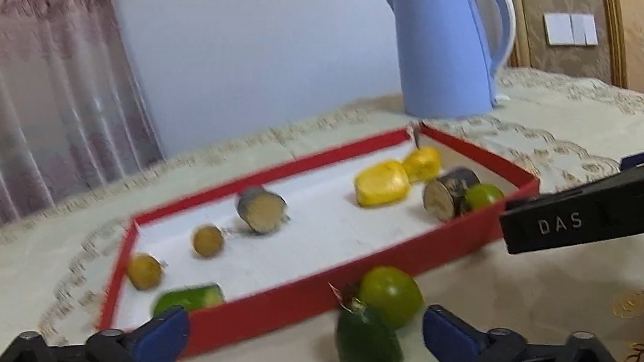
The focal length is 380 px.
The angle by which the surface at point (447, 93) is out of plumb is 8°.
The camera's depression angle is 22°.
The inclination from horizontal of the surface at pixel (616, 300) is 0°.
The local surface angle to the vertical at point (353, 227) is 88°.
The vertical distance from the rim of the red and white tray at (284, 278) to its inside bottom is 3.2 centimeters.
